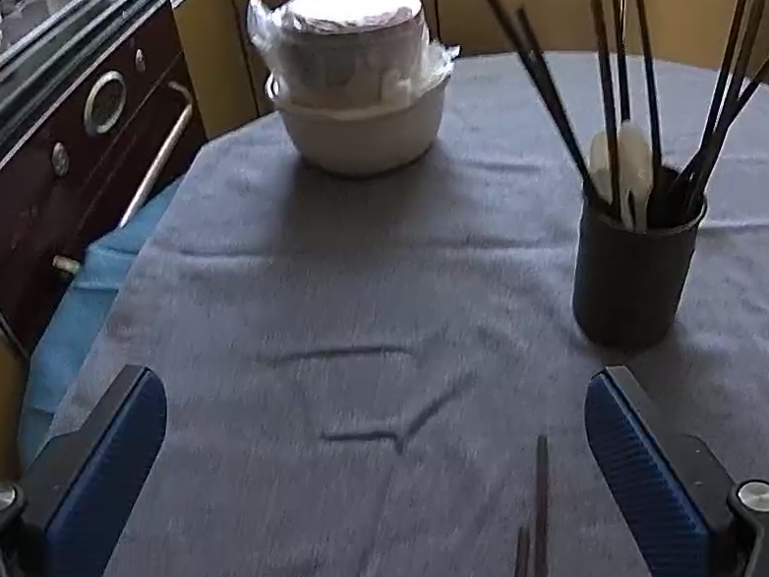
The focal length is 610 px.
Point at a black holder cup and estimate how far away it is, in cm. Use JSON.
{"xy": [630, 275], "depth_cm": 33.5}
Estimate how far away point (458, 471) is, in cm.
31.8
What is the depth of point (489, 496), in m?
0.302
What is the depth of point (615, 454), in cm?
9.9
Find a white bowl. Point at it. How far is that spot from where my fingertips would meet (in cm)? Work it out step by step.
Where the fingertips would meet: at (369, 369), depth ~ 13.1 cm
White bowl: at (347, 143), depth ~ 53.9 cm
Forward = object depth - fingertip depth = 53.9 - 13.1 = 40.8 cm
Right of the fingertips ~ -2.1 cm
Down from the fingertips ~ -9.7 cm
Total distance = sqrt(forward**2 + right**2 + down**2) = sqrt(40.8**2 + (-2.1)**2 + (-9.7)**2) = 42.0 cm
